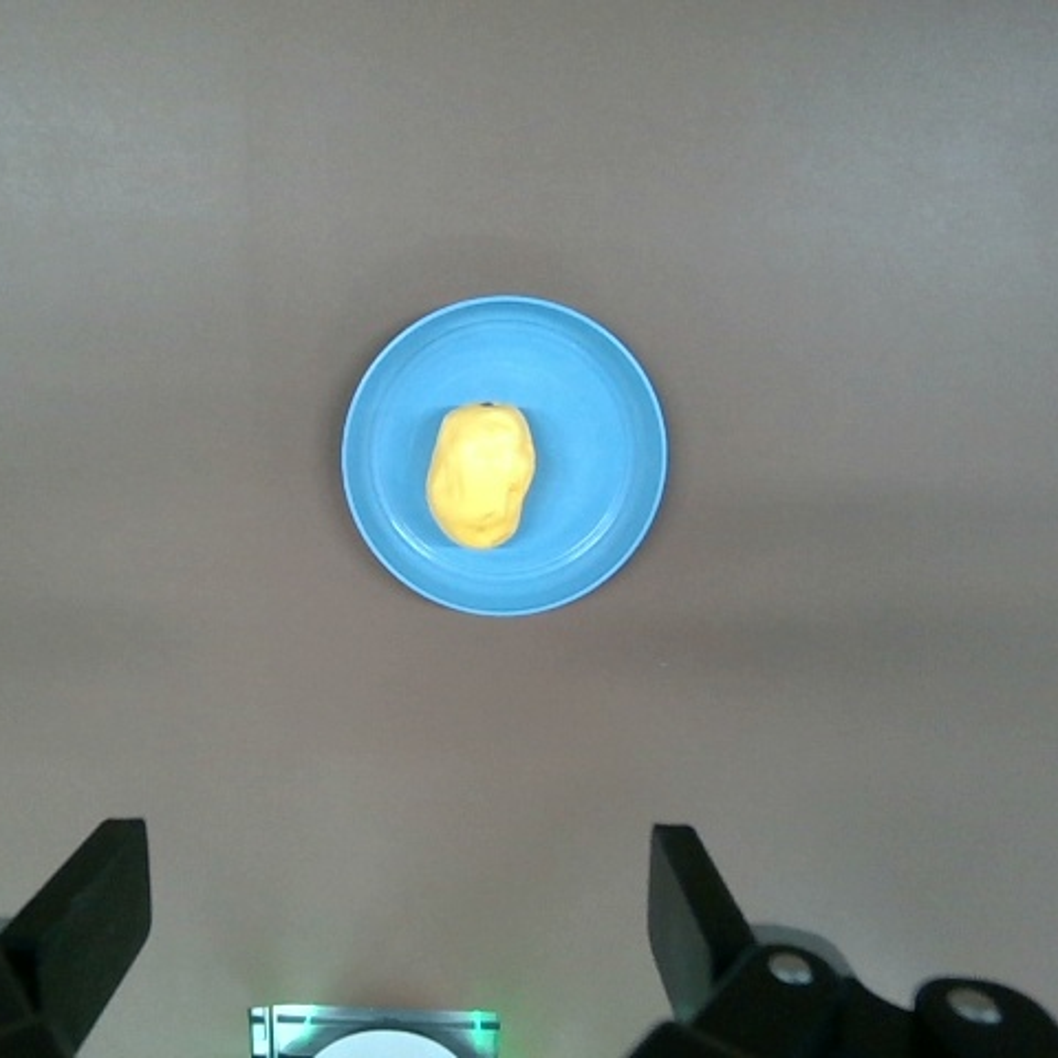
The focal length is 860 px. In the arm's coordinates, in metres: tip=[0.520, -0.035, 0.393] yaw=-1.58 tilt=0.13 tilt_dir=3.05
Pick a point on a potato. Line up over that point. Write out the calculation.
Potato: at (481, 474)
Going straight down, the gripper lands at: (446, 484)
Gap right in the image ≈ 0.021 m
Gap up in the image ≈ 0.005 m
Image right, in the arm's axes = (cos(yaw), sin(yaw)) = (cos(-1.58), sin(-1.58)) = (-0.009, -1.000)
Image up, in the arm's axes = (-sin(yaw), cos(yaw)) = (1.000, -0.009)
Move = gap right × image right + gap up × image up = 0.021 × (-0.009, -1.000) + 0.005 × (1.000, -0.009) = (0.005, -0.021) m
Goal = tip + move = (0.520, -0.035) + (0.005, -0.021) = (0.525, -0.056) m
Length of the move = √(0.005² + (-0.021)²) = 0.022 m
Already lined up (within 0.02 m)? 0.022 ≥ 0.02, so no
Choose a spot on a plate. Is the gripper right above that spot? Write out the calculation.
Plate: at (602, 474)
Going straight down, the gripper lands at: (446, 484)
Gap right in the image ≈ 0.098 m
Gap up in the image ≈ -0.002 m
Image right, in the arm's axes = (cos(yaw), sin(yaw)) = (cos(-1.58), sin(-1.58)) = (-0.009, -1.000)
Image up, in the arm's axes = (-sin(yaw), cos(yaw)) = (1.000, -0.009)
Move = gap right × image right + gap up × image up = 0.098 × (-0.009, -1.000) + (-0.002) × (1.000, -0.009) = (-0.003, -0.098) m
Goal = tip + move = (0.520, -0.035) + (-0.003, -0.098) = (0.517, -0.133) m
Length of the move = √((-0.003)² + (-0.098)²) = 0.098 m
Lined up (within 0.02 m)? 0.098 ≥ 0.02, so no
